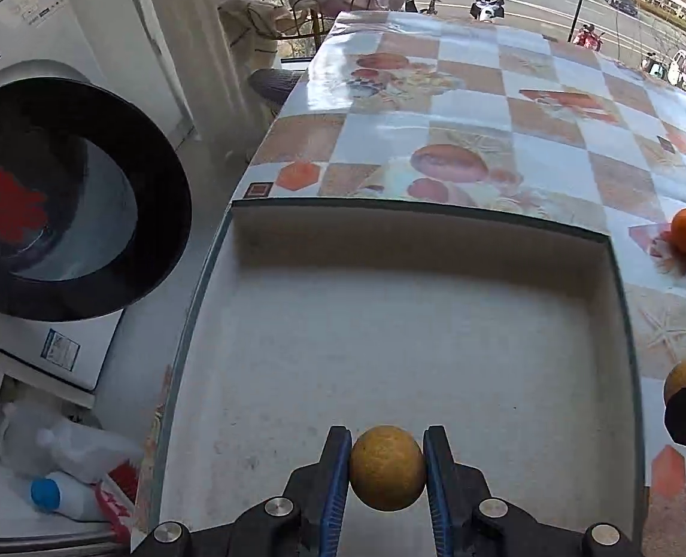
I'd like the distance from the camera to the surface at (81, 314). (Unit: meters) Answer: 0.610 meters
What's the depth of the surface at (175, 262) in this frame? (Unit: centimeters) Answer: 56.9 centimeters
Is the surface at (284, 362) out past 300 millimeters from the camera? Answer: no
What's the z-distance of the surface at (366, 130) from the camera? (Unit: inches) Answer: 10.6 inches
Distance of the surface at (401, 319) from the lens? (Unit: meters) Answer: 0.184 meters
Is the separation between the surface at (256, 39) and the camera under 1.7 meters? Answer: yes
